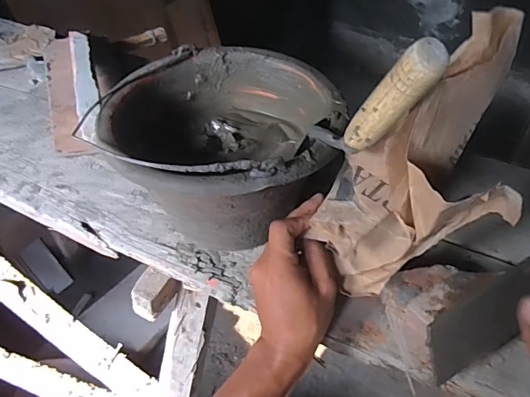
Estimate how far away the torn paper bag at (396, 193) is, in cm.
40.3
